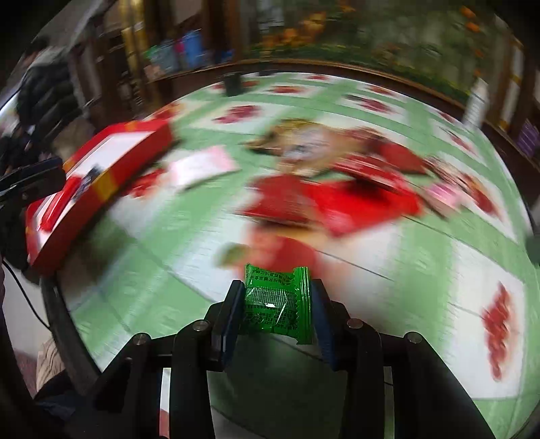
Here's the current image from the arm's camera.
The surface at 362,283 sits 12.6 cm from the camera.
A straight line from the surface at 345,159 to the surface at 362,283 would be 10.9 cm long.
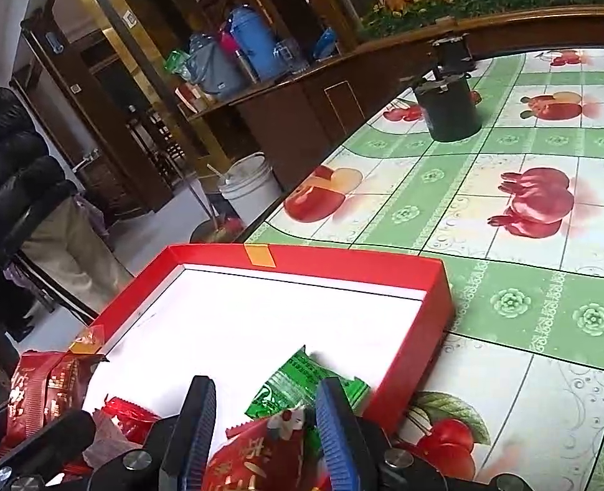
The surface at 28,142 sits 102.6 cm from the camera.
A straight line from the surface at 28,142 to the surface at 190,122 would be 115.8 cm long.
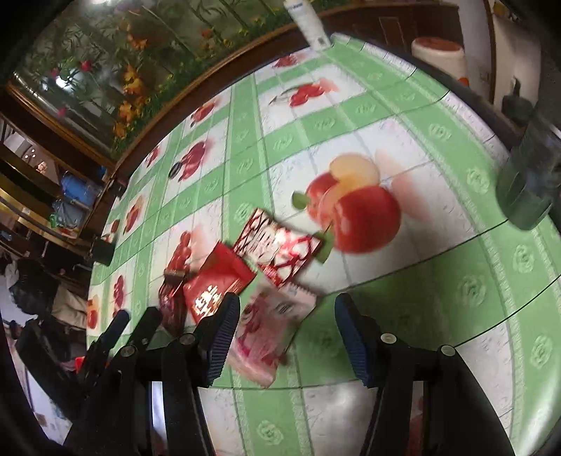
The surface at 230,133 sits 28.7 cm from the camera.
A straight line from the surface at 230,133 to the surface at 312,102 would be 13.1 cm long.
